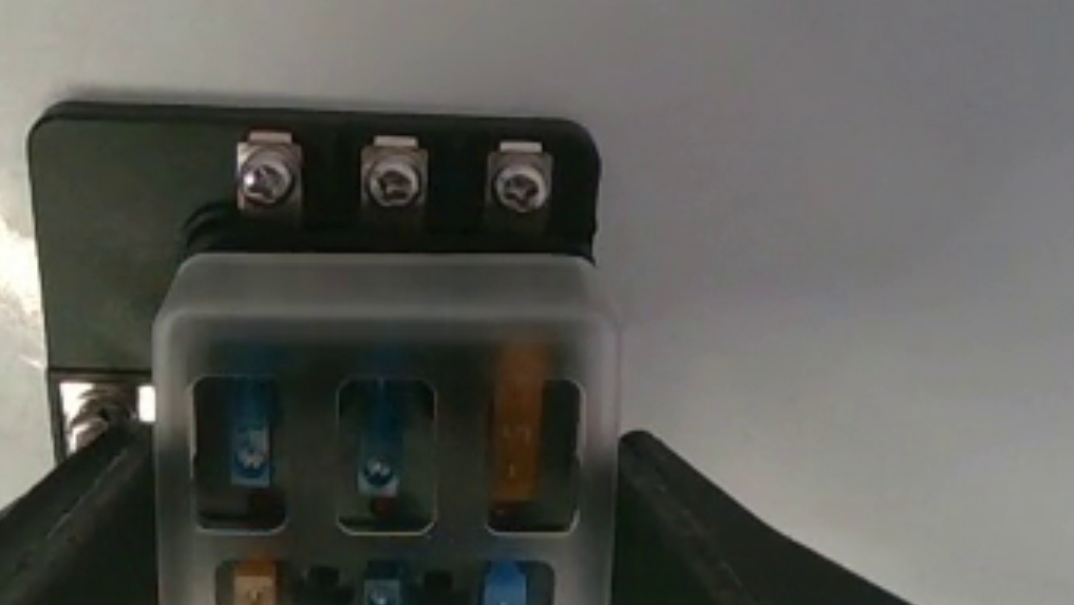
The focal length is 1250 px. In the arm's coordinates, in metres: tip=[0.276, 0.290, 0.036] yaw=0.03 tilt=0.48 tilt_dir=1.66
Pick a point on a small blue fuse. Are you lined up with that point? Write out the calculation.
Small blue fuse: pixel (502, 581)
Going straight down, the gripper lands at: (361, 453)
Gap right in the picture ≈ 0.016 m
Gap up in the picture ≈ -0.007 m
Picture right, in the arm's axes = (cos(yaw), sin(yaw)) = (cos(0.03), sin(0.03)) = (1.000, 0.030)
Picture up, in the arm's axes = (-sin(yaw), cos(yaw)) = (-0.030, 1.000)
Move = gap right × picture right + gap up × picture up = 0.016 × (1.000, 0.030) + (-0.007) × (-0.030, 1.000) = (0.016, -0.007) m
Target = tip + move = (0.276, 0.290) + (0.016, -0.007) = (0.292, 0.283) m
Length of the move = √(0.016² + (-0.007)²) = 0.017 m
Lined up (within 0.02 m)? 0.017 < 0.02, so yes
